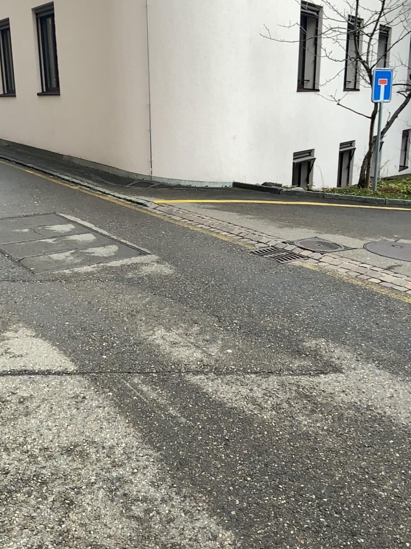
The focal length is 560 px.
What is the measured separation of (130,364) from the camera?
3.25 m

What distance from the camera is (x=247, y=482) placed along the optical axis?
2.32 metres

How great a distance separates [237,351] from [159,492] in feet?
4.46

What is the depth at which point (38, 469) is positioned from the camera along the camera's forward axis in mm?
2331

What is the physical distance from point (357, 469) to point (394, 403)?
640 millimetres

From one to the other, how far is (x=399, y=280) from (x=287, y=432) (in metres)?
2.79

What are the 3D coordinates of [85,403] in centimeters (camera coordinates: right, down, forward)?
(-61, 65, 283)

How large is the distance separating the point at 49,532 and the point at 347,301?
3028 millimetres

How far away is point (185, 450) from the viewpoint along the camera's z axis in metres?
2.51

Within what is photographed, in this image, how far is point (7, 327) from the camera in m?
3.63

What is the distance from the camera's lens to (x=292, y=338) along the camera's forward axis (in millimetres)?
3712

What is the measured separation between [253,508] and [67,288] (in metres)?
2.67

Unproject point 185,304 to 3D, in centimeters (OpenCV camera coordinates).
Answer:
(-15, 22, 419)

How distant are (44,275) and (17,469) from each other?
2556 millimetres

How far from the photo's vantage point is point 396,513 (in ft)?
7.25

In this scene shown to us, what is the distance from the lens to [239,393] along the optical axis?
301 centimetres

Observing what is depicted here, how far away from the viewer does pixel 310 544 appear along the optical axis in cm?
204

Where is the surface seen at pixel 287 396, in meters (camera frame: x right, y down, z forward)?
(0.43, 0.64, 3.00)
